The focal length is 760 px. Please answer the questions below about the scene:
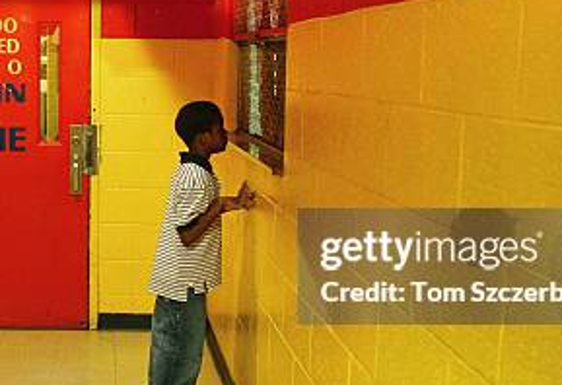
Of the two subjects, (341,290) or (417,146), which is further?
(341,290)

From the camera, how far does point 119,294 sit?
14.2 feet

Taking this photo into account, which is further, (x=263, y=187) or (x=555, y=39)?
(x=263, y=187)

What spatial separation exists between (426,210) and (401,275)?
18 centimetres

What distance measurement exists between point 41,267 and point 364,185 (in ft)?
9.69

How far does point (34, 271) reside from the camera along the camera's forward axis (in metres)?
4.21

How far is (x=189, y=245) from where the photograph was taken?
291 cm

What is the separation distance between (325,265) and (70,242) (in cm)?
250

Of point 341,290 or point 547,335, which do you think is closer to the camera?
point 547,335

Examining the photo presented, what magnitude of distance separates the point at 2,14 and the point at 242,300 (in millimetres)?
2062

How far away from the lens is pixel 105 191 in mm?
4214

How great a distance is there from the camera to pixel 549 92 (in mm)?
1043

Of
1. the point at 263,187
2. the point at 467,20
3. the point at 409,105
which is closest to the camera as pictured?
the point at 467,20

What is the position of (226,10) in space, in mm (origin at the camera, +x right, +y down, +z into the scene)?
(-288, -963, 3949)

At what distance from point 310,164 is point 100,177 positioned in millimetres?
2311

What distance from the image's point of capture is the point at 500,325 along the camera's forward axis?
1.19 m

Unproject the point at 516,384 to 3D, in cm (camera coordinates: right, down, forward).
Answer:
(33, 27, 115)

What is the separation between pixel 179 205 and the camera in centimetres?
288

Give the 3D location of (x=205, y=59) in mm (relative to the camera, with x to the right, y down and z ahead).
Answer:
(-429, -752, 4217)

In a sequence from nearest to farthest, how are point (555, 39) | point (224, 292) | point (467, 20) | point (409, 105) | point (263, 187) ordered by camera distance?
point (555, 39)
point (467, 20)
point (409, 105)
point (263, 187)
point (224, 292)

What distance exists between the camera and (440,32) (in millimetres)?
1346

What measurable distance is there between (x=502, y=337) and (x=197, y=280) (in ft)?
6.26

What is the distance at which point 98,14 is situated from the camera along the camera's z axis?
4.06 meters
